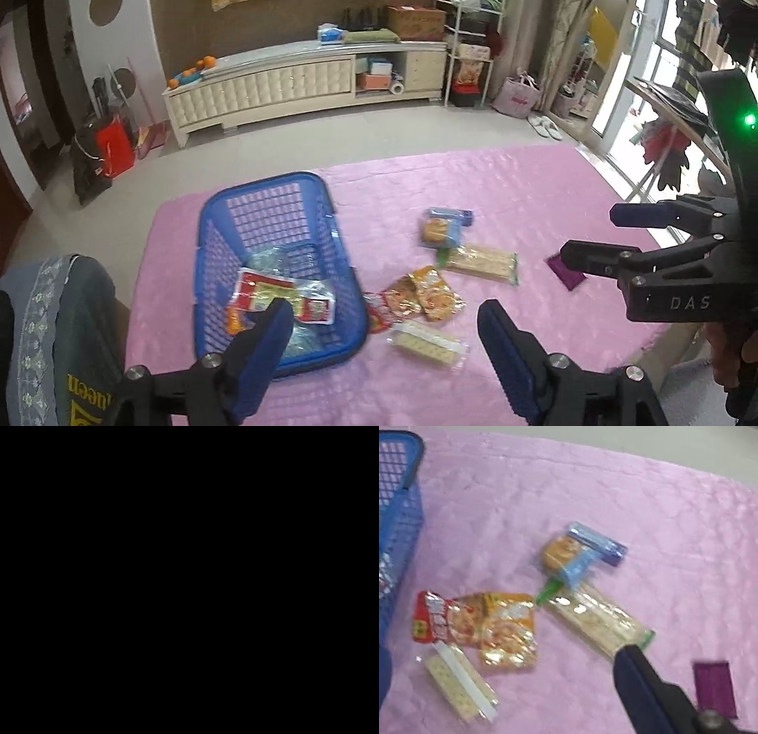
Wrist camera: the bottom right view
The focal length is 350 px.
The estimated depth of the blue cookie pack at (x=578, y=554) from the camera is 0.427 metres.
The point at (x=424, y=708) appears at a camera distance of 0.324 metres.
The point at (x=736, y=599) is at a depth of 0.459 metres.
